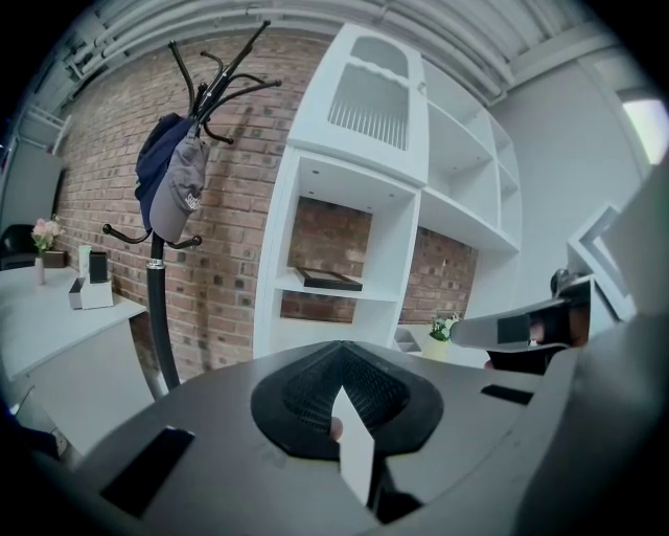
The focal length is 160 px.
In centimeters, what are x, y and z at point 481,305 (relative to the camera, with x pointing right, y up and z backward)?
(78.7, -21.2, -67.6)

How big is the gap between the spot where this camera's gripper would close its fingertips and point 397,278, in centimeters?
26.3

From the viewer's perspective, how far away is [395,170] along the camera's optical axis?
0.273 metres

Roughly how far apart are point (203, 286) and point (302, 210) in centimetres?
47.3

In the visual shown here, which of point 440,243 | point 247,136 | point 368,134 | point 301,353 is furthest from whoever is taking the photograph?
point 440,243

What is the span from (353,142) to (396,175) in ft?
0.352

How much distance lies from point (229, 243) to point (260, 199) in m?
0.194

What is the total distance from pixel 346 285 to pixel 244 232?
1.448ft

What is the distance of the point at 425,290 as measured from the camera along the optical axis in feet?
2.354

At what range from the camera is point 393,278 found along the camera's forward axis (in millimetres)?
356

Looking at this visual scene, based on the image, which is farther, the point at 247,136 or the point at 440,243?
the point at 440,243

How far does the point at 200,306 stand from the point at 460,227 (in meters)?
1.019

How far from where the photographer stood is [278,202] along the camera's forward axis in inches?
9.76

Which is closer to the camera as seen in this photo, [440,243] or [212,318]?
[212,318]

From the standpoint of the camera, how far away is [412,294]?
2.295 ft

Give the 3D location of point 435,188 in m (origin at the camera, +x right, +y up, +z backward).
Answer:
(0.439, 0.350, -0.603)

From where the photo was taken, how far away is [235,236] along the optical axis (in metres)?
0.500

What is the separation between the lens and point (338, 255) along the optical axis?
0.597 meters

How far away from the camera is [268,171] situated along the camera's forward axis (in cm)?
50.1

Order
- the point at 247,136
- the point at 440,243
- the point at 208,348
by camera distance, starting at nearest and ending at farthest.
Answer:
the point at 247,136 → the point at 208,348 → the point at 440,243

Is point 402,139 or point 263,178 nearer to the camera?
point 402,139

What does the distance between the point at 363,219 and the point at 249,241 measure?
1.427 feet

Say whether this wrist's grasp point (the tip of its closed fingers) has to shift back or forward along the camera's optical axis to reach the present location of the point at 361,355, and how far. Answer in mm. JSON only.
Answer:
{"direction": "back", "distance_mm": 23}

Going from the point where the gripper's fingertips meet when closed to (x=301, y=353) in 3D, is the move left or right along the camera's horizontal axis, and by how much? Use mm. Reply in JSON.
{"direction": "left", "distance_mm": 30}

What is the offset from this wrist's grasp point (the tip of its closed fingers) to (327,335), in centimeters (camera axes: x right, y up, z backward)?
(-4.4, -19.0, -42.0)

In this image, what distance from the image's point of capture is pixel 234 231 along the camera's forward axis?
498mm

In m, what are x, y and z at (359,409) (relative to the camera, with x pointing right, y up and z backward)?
(0.014, -0.095, -0.083)
